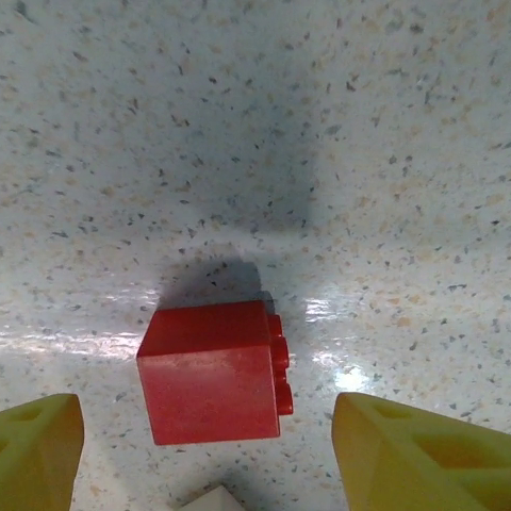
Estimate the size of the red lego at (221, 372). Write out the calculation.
True span ≈ 4.2 cm
Opposite edges: (142, 380), (287, 367)
Apparent span = √((287 - 142)² + (380 - 367)²) = 146 px
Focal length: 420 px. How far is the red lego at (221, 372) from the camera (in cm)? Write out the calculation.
Distance = focal length · true span / apparent span = 420 · 4.2 / 146 = 12.1 cm
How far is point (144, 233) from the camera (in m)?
0.139
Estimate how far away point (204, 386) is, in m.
0.119
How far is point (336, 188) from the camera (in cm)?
13.1
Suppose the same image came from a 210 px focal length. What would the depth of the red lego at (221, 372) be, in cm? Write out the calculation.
Distance = focal length · true span / apparent span = 210 · 4.2 / 146 = 6.0 cm
